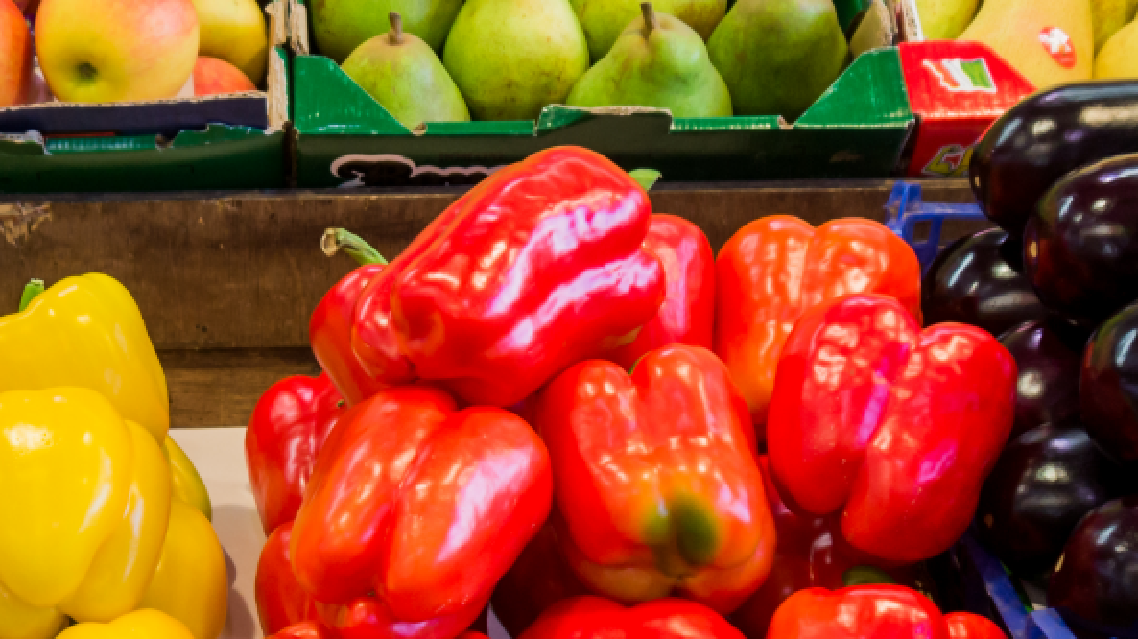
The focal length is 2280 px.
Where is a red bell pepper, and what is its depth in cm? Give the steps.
Location: (501, 284)
Edges: (327, 365), (647, 221)
Size in the image = sqrt((647 - 327)**2 + (365 - 221)**2) = 351 px
True size ~ 12.3 cm
Distance = focal length * true size / size in the image = 2280 * 12.3 / 351 = 79.9 cm
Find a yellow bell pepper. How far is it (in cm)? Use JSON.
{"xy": [47, 515], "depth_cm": 78.3}
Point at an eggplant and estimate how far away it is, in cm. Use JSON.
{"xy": [1077, 135], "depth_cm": 84.9}
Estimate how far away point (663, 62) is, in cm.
107.6
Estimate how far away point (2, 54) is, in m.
1.07
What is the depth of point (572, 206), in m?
0.81
